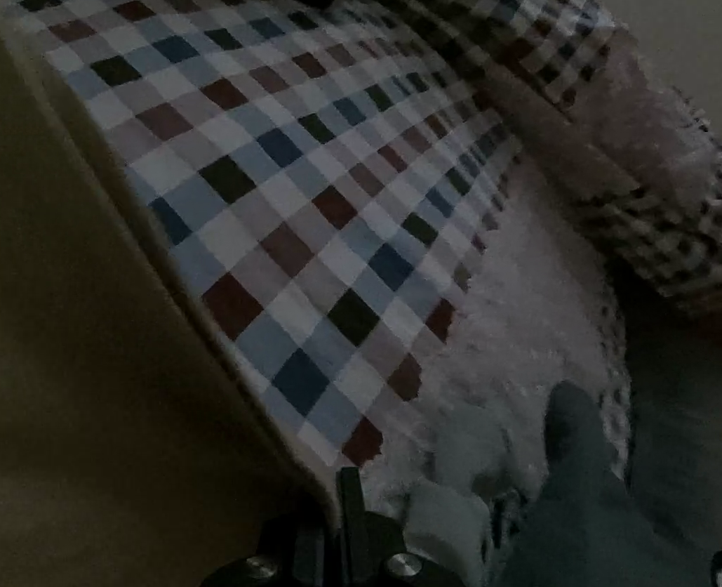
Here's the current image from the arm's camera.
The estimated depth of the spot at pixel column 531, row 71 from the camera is 18.3 in.
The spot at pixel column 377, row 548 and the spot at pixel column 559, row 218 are 22.6 in apart.
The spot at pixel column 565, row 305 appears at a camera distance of 17.7 in.
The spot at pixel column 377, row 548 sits 3.2 in from the camera.
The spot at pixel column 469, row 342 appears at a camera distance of 11.4 in.
